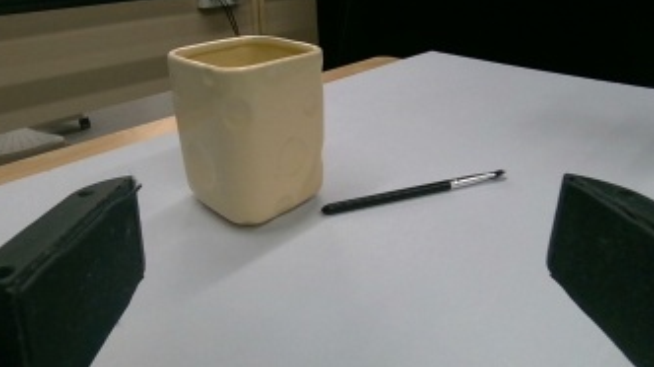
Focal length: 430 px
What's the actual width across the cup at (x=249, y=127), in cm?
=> Approximately 9.8 centimeters.
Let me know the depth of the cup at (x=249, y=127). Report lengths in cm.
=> Approximately 24.9 centimeters.
